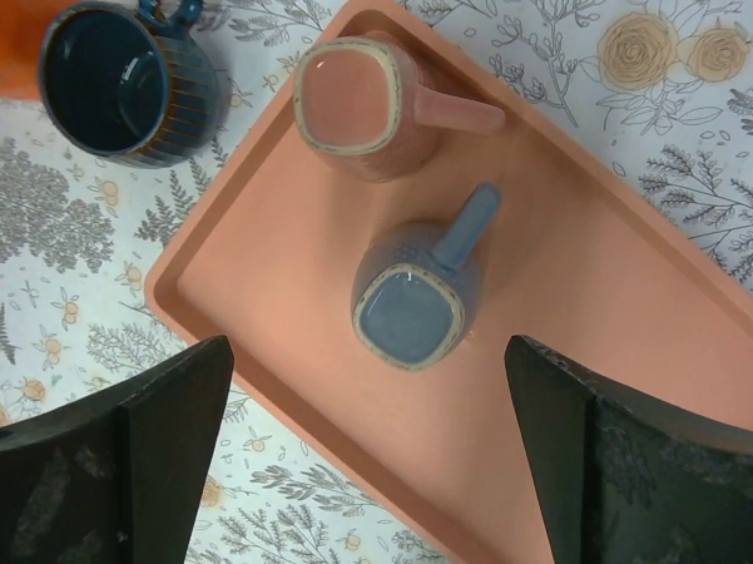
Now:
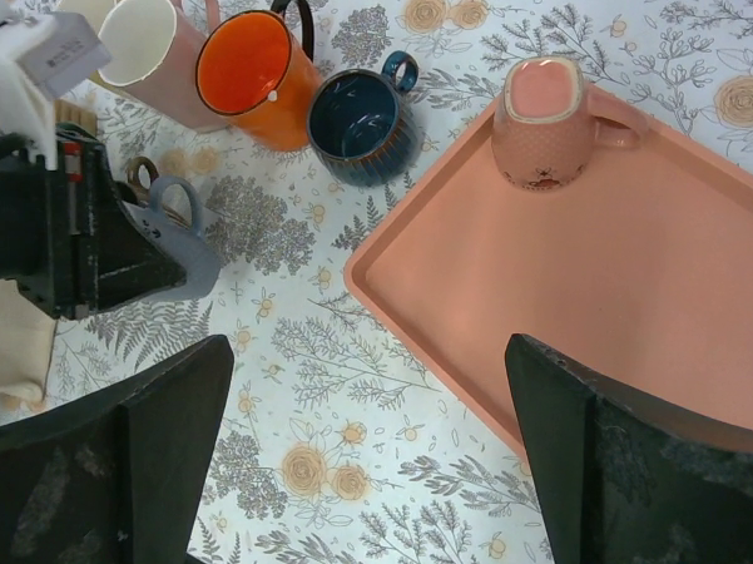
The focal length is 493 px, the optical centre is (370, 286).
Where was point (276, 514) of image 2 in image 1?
hidden
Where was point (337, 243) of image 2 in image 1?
[142, 233]
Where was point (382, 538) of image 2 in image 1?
[243, 537]
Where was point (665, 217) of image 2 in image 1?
[525, 217]
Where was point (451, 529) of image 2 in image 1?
[308, 528]
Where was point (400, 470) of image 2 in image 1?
[252, 479]
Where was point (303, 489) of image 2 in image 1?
hidden
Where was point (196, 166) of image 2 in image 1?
out of view
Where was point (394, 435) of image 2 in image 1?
[241, 446]
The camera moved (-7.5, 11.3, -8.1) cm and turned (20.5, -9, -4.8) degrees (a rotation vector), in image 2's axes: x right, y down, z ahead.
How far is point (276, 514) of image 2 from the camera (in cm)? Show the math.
Match in image 1: hidden, so can't triangulate
Depth by eye ≈ 40.8 cm
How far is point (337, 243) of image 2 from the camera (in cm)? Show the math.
Match in image 1: (142, 233)
Lens distortion: small
Without the rotation = (142, 233) rotated by (-20.5, 9, 4.8) degrees = (225, 395)
Shift in y = 395 - 243 = 152 px
Pixels from centre = 395 - 286 = 109 px
Depth = (focal length × move down - pixels from centre × move ahead) / shift = (493 × 11.3 - 109 × (-8.1)) / 152 = (5570.9 - (-882.9)) / 152 = 6453.8 / 152 = 42.5 cm
